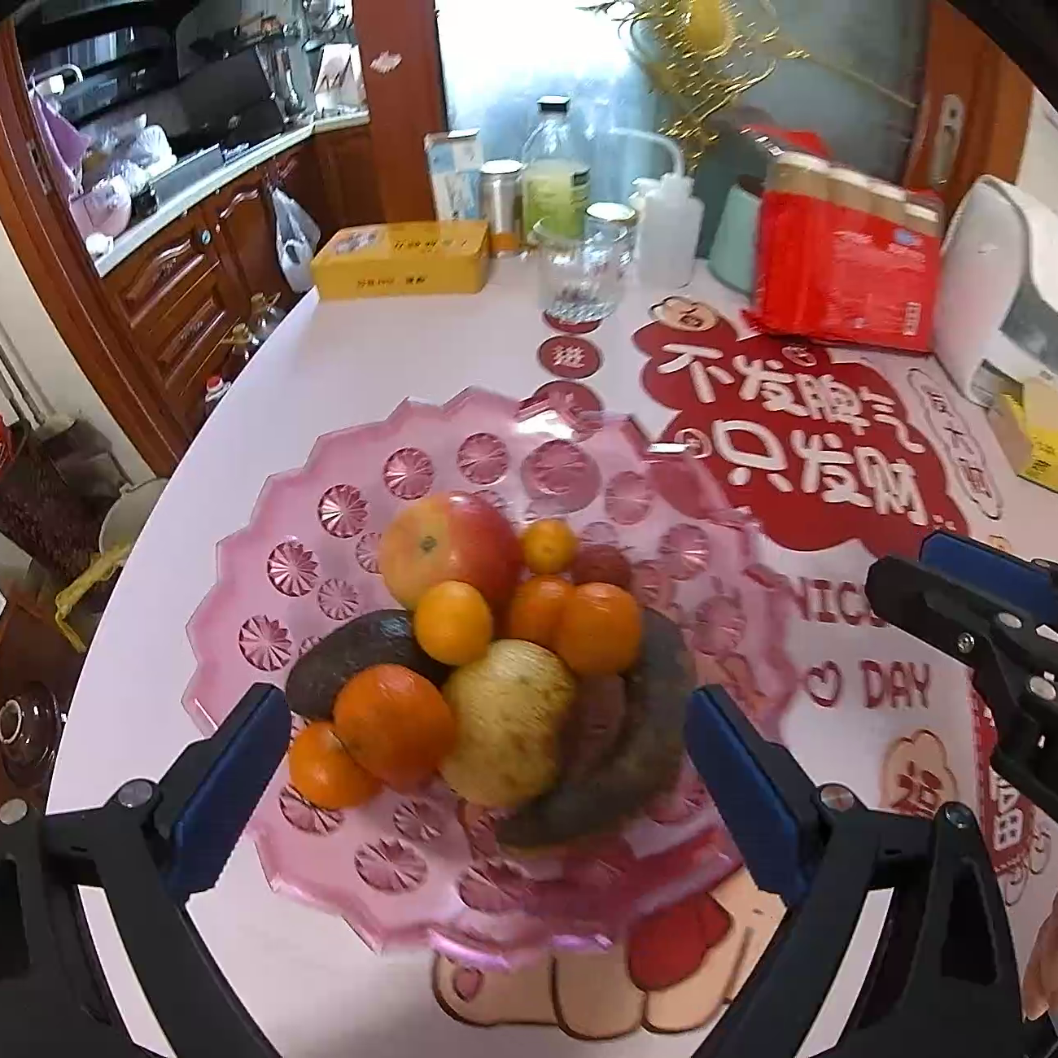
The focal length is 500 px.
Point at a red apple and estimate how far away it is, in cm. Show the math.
Pixel: (441, 538)
Opposite edges: (379, 550), (520, 550)
Size in the image = 520 - 379 = 141 px
True size ≈ 6.8 cm
Distance = focal length · true size / size in the image = 500 · 6.8 / 141 = 24.1 cm
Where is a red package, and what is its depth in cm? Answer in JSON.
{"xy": [848, 255], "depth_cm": 32.7}
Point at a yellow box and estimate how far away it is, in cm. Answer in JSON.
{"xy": [427, 255], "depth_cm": 43.5}
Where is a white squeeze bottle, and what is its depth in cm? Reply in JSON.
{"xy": [671, 218], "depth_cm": 40.4}
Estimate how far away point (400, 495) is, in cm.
28.1
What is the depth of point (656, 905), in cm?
14.0
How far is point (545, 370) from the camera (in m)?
0.391
